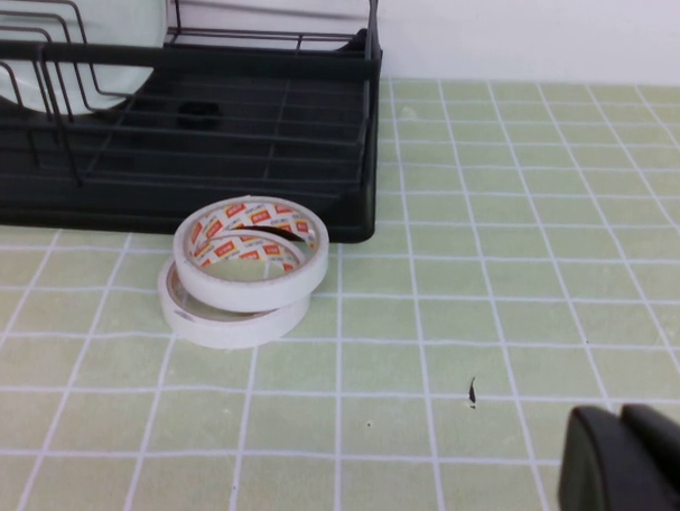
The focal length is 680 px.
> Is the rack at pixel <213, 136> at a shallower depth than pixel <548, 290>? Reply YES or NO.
NO
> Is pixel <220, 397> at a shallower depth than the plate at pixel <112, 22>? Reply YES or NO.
YES
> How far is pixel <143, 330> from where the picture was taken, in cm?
39.7
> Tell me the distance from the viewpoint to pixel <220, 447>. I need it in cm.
34.0
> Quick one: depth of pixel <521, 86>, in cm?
66.1
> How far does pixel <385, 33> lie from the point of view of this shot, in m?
0.691
